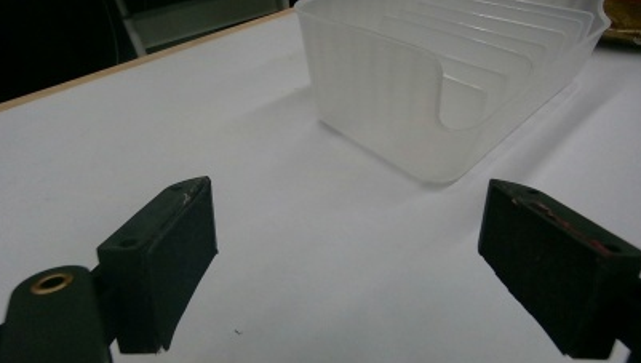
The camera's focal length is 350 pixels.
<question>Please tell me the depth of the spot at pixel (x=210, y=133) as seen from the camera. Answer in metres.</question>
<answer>0.291 metres.</answer>
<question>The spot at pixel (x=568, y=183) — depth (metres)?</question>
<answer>Somewhere near 0.230 metres.</answer>
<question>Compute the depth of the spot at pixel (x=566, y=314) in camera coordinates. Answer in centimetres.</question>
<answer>Maybe 7.3 centimetres.</answer>
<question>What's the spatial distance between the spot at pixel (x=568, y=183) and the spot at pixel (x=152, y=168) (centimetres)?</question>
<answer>Close to 29.4 centimetres.</answer>
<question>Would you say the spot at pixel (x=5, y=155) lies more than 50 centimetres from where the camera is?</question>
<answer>no</answer>
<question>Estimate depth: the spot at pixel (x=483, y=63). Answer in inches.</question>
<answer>The depth is 12.1 inches.</answer>
